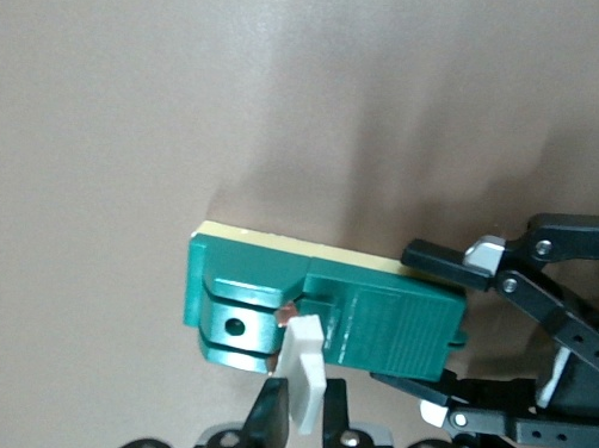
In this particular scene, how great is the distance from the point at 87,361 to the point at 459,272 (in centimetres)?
19.9

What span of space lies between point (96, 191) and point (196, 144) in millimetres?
54

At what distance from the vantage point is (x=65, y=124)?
0.21m

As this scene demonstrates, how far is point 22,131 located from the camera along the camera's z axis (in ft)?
0.70

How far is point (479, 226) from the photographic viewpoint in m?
0.20

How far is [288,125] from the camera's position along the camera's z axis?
0.20 meters

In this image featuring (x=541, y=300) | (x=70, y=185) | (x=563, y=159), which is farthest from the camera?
(x=70, y=185)

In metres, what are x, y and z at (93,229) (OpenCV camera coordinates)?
(-0.097, 0.003, 0.225)

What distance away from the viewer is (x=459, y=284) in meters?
0.19

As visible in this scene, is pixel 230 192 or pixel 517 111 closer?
pixel 517 111

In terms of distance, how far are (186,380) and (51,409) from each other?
0.09 meters

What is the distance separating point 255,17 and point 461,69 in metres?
0.08

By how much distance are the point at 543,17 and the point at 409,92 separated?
2.21 inches

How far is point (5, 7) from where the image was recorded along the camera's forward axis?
7.77 inches

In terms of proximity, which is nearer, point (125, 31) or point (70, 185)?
point (125, 31)

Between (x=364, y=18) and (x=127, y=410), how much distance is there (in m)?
0.23

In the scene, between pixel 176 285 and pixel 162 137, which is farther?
pixel 176 285

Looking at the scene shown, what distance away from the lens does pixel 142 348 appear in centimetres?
24.4

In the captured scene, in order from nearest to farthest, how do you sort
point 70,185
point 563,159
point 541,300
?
point 541,300
point 563,159
point 70,185

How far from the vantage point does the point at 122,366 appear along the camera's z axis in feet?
0.82

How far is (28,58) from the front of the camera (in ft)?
0.67

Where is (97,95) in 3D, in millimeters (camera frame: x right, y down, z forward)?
(-86, -55, 204)

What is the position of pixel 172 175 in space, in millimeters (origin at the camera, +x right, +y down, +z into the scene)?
(-56, -21, 211)
